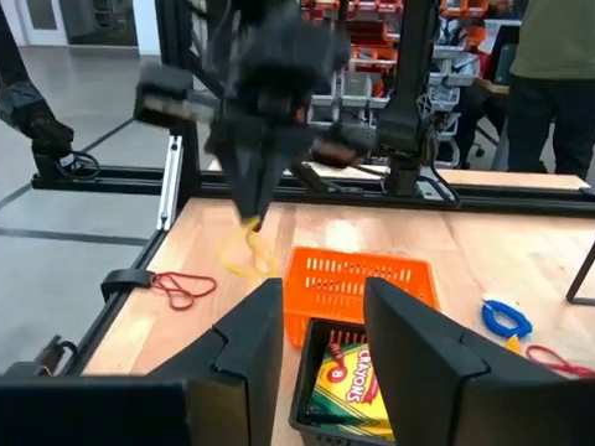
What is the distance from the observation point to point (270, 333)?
0.076 meters

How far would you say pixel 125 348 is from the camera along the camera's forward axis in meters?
0.395

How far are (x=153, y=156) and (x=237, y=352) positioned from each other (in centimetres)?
306.1

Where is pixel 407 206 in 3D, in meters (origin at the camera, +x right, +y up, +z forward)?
(0.184, 0.028, 0.681)

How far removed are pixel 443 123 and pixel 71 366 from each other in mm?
2209

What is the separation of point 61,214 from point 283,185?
203.5 cm

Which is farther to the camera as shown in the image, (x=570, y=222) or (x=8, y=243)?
(x=8, y=243)

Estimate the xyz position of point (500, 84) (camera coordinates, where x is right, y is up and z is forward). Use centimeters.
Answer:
(103.5, 70.7, 207.3)

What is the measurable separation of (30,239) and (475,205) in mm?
2155

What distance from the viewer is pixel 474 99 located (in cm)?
213.9

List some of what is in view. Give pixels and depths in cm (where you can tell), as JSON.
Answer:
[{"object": "yellow rubber band", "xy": [246, 253]}, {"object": "person", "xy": [579, 62], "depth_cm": 141.9}]

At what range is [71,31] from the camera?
194.97 inches

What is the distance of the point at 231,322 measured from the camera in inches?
2.97

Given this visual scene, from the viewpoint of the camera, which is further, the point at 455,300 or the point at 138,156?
the point at 138,156

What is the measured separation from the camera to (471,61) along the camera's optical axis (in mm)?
2036

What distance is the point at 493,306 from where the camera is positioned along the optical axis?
18.20 inches

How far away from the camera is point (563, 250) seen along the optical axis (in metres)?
0.589
